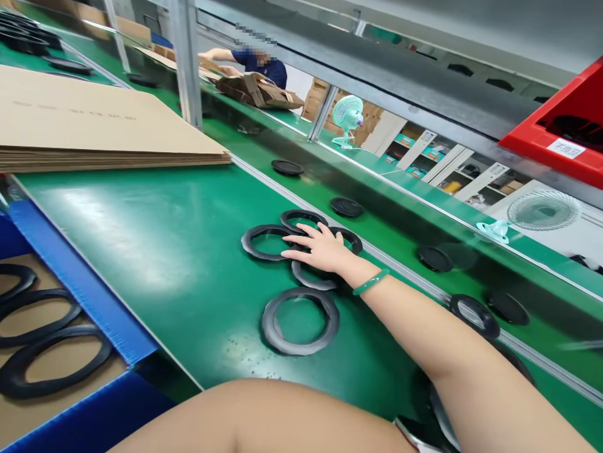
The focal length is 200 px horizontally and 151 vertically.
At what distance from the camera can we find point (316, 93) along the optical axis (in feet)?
4.81

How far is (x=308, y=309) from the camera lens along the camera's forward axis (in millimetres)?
337

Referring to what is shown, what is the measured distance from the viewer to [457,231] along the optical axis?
0.87 meters

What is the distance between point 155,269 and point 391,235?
87.7 centimetres

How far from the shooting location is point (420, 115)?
0.978ft

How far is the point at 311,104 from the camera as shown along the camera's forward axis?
1.53 meters

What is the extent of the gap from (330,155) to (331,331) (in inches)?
40.40

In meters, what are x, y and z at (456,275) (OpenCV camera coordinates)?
(0.456, 0.193, 0.500)

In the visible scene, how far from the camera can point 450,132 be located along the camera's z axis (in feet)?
0.93

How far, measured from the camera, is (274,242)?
44.8 cm

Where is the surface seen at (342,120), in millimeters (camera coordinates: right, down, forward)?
(247, -831, 1135)

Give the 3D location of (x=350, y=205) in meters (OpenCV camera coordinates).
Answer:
(0.160, -0.089, 0.619)

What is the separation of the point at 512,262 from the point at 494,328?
62.2cm

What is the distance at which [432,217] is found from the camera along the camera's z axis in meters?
0.87

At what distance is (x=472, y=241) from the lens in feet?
2.91

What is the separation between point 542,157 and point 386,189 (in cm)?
66.9
